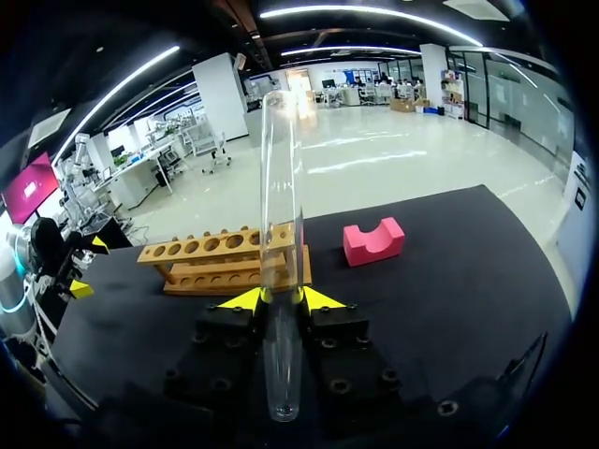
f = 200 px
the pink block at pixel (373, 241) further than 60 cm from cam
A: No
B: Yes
A: No
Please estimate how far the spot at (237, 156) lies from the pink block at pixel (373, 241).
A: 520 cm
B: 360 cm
B: 360 cm
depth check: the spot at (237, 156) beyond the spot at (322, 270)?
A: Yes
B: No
A: Yes
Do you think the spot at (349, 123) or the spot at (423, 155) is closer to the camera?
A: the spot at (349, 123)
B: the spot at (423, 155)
B: the spot at (423, 155)
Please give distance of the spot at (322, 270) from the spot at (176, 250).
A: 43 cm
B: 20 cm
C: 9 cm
B: 20 cm
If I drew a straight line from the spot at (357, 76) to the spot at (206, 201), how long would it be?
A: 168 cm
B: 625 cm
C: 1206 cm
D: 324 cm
B: 625 cm
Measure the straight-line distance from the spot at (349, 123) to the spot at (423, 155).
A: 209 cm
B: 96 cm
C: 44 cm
A: 209 cm
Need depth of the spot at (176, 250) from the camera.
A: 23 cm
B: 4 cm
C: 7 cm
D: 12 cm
A: 23 cm
